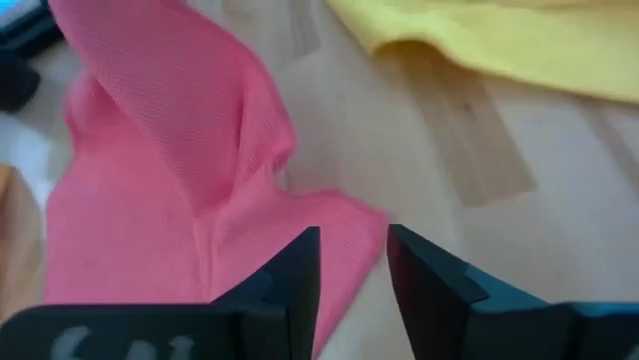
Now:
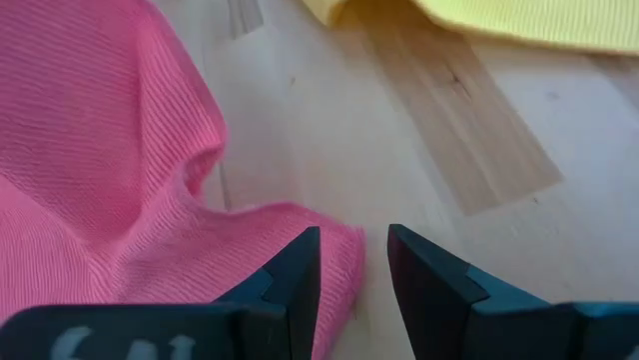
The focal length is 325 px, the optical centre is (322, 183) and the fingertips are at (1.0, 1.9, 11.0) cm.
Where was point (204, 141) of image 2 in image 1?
[281, 145]
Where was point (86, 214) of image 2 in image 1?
[196, 188]
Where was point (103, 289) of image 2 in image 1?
[203, 242]
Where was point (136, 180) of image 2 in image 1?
[233, 167]
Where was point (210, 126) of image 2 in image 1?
[286, 136]
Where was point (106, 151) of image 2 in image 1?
[216, 146]
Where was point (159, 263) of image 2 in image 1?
[242, 223]
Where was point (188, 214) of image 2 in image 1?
[265, 195]
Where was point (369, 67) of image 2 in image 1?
[403, 91]
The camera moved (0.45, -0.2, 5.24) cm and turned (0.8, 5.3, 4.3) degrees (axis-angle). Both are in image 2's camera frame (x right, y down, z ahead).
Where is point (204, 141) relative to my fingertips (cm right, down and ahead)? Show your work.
In image 1: (281, 145)
Lens distortion: small
With the camera's turn undone = (281, 145) rotated by (-0.8, -5.3, -4.3) degrees = (247, 153)
Shift in x = 247 - 204 = 43 px
Pixels from centre = 247 - 322 = -75 px
Depth = (focal length * move right - pixels from centre * move ahead) / shift = (325 * 0.45 - (-75) * 5.24) / 43 = (146.25 - (-393)) / 43 = 539.25 / 43 = 12.5 cm
Right of the camera = (x - centre x) * depth / focal length = (204 - 322) * 12.5 / 325 = -4.5 cm
Down from the camera = (y - centre y) * depth / focal length = (141 - 183) * 12.5 / 325 = -1.6 cm
Offset = (right, down, depth) - fingertips = (-4.5, -1.6, 12.5) - (1.0, 1.9, 11.0) = (-5.5, -3.5, 1.5) cm
Between the fingers? no
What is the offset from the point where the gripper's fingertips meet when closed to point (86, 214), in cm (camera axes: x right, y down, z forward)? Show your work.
In image 1: (196, 188)
Lens distortion: small
With the camera's turn undone = (196, 188) rotated by (-0.8, -5.3, -4.3) degrees = (161, 204)
Shift in x = 161 - 86 = 75 px
Pixels from centre = 161 - 322 = -161 px
Depth = (focal length * move right - pixels from centre * move ahead) / shift = (325 * 0.45 - (-161) * 5.24) / 75 = (146.25 - (-843.64)) / 75 = 989.89 / 75 = 13.2 cm
Right of the camera = (x - centre x) * depth / focal length = (86 - 322) * 13.2 / 325 = -9.6 cm
Down from the camera = (y - centre y) * depth / focal length = (214 - 183) * 13.2 / 325 = 1.3 cm
Offset = (right, down, depth) - fingertips = (-9.6, 1.3, 13.2) - (1.0, 1.9, 11.0) = (-10.6, -0.6, 2.2) cm
Between the fingers? no
